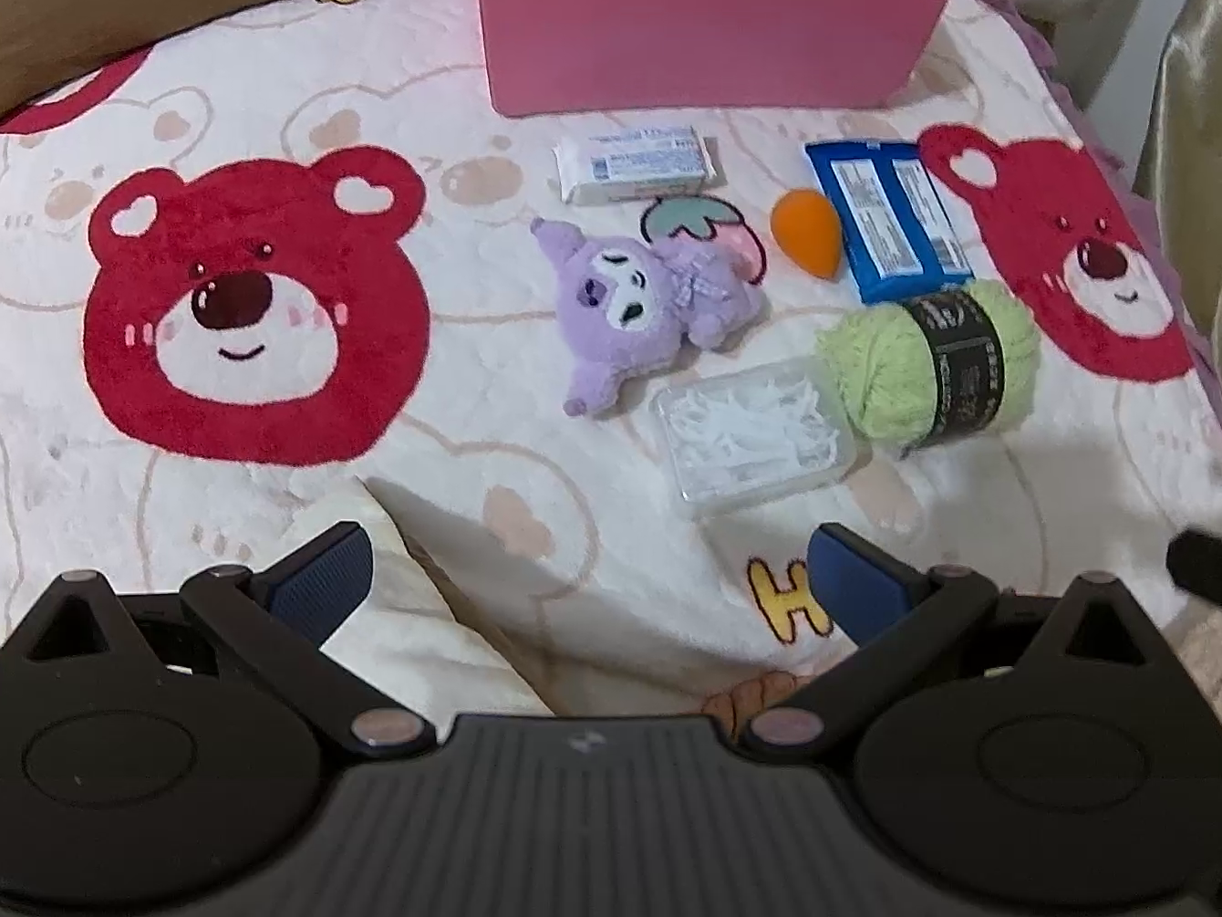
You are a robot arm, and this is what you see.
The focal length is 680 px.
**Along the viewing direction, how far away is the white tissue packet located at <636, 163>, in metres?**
0.378

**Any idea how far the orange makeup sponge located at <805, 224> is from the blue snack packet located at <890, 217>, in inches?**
2.6

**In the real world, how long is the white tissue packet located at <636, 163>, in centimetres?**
8.9

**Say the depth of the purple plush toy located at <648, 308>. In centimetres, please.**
32.5

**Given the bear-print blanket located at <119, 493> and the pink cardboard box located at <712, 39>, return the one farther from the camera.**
pink cardboard box

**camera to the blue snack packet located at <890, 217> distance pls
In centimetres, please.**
37.4

